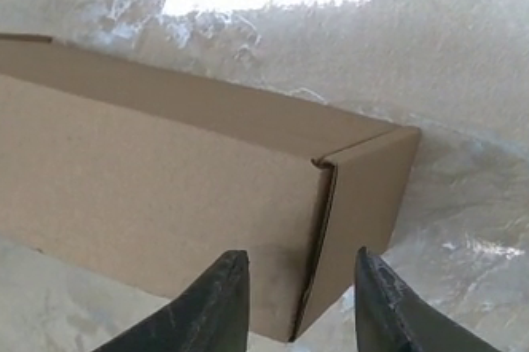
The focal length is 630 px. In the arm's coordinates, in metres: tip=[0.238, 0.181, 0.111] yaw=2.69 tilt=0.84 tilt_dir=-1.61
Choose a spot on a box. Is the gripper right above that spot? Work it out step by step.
Box: pixel (134, 171)
Spot straight below the gripper: (318, 252)
Offset right in the picture ≈ -0.053 m
Offset up in the picture ≈ 0.020 m
Picture right, in the arm's axes = (cos(yaw), sin(yaw)) = (cos(2.69), sin(2.69)) = (-0.900, 0.436)
Picture up, in the arm's axes = (-sin(yaw), cos(yaw)) = (-0.436, -0.900)
Move = offset right × picture right + offset up × picture up = -0.053 × (-0.900, 0.436) + 0.020 × (-0.436, -0.900) = (0.039, -0.041) m
Target = tip + move = (0.238, 0.181) + (0.039, -0.041) = (0.277, 0.140) m
Length of the move = √(0.039² + (-0.041)²) = 0.057 m
Lined up (within 0.02 m)? 0.057 ≥ 0.02, so no
